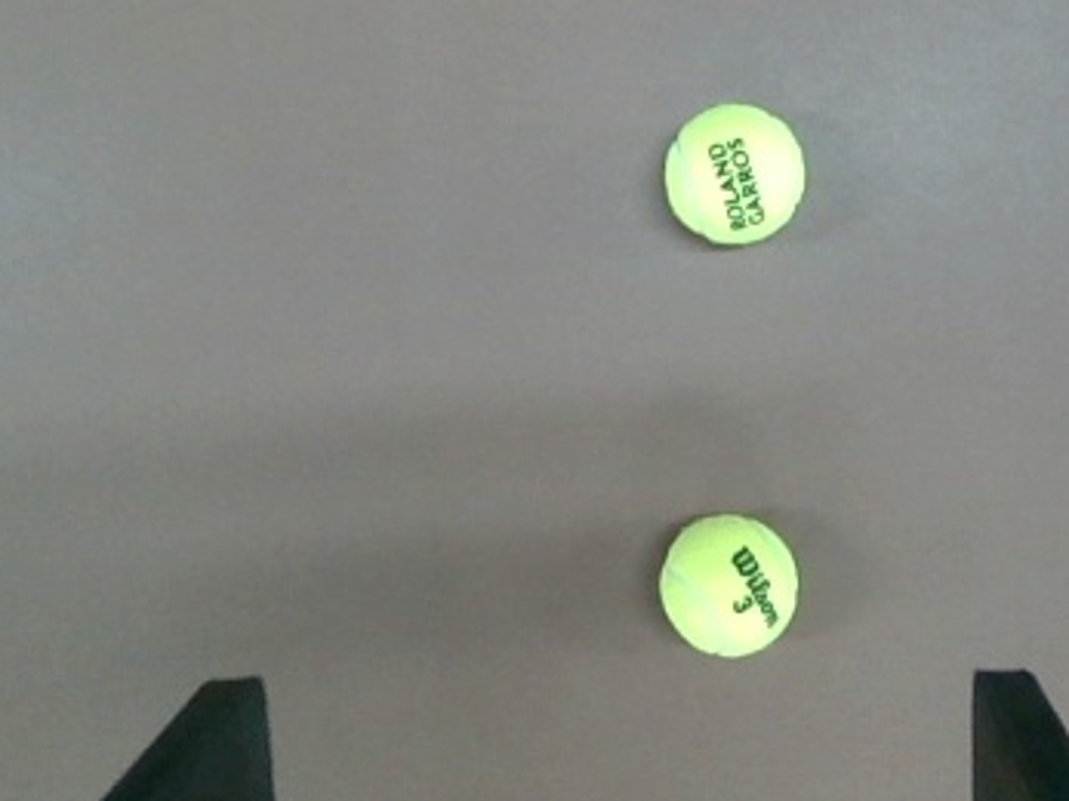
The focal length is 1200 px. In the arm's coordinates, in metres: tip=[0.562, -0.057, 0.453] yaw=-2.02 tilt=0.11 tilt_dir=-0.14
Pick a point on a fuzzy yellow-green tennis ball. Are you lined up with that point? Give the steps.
Fuzzy yellow-green tennis ball: at (731, 571)
Where the gripper would land: (703, 369)
Error right in the image: about 0.013 m
Error up in the image: about -0.090 m
Image right, in the arm's axes = (cos(yaw), sin(yaw)) = (cos(-2.02), sin(-2.02)) = (-0.434, -0.901)
Image up, in the arm's axes = (-sin(yaw), cos(yaw)) = (0.901, -0.434)
Move = error right * image right + error up * image up = 0.013 * (-0.434, -0.901) + (-0.090) * (0.901, -0.434) = (-0.087, 0.027) m
Target = tip + move = (0.562, -0.057) + (-0.087, 0.027) = (0.475, -0.030) m
Distance to move = sqrt((-0.087)^2 + 0.027^2) = 0.091 m
Lined up (within 0.02 m)? 0.091 >= 0.02, so no
